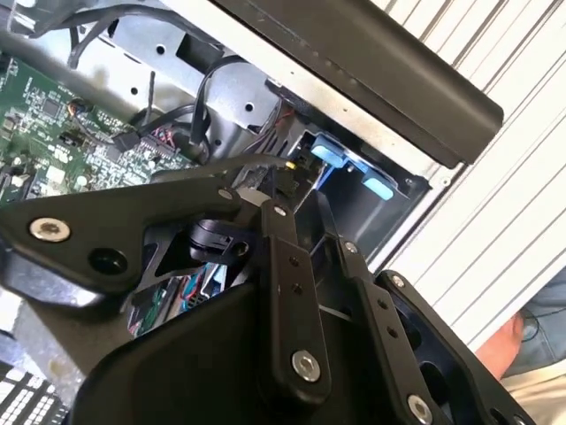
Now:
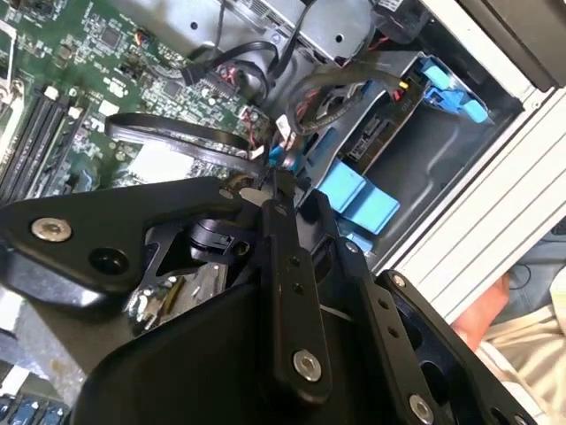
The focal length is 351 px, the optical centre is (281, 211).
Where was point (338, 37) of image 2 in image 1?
[248, 106]
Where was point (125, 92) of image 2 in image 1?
[69, 158]
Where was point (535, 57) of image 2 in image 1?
[431, 134]
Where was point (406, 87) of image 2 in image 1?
[293, 167]
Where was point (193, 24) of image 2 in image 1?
[133, 89]
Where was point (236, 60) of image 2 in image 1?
[174, 123]
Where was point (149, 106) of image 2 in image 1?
[94, 170]
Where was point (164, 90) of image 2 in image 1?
[107, 155]
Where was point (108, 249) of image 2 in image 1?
on the gripper
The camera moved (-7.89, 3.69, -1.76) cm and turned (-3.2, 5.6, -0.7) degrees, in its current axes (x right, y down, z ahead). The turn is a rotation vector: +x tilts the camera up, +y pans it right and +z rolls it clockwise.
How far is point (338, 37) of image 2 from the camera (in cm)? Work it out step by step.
In image 1: (248, 106)
Lens distortion: small
Corrected for the turn = (248, 106) rotated by (3.2, -5.6, 0.7) degrees = (213, 82)
Parallax in x = 213 - 338 = -125 px
Pixels from centre = 213 - 281 = -68 px
Depth = (focal length * move right - pixels from centre * move ahead) / parallax = (351 * (-7.89) - (-68) * (-1.76)) / (-125) = (-2769.39 - 119.68) / (-125) = -2889.07 / (-125) = 23.1 cm
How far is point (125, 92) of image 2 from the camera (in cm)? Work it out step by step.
In image 1: (69, 158)
Lens distortion: small
Corrected for the turn = (69, 158) rotated by (3.2, -5.6, 0.7) degrees = (17, 130)
Parallax in x = 17 - 125 = -108 px
Pixels from centre = 17 - 281 = -264 px
Depth = (focal length * move right - pixels from centre * move ahead) / parallax = (351 * (-7.89) - (-264) * (-1.76)) / (-108) = (-2769.39 - 464.64) / (-108) = -3234.03 / (-108) = 29.9 cm
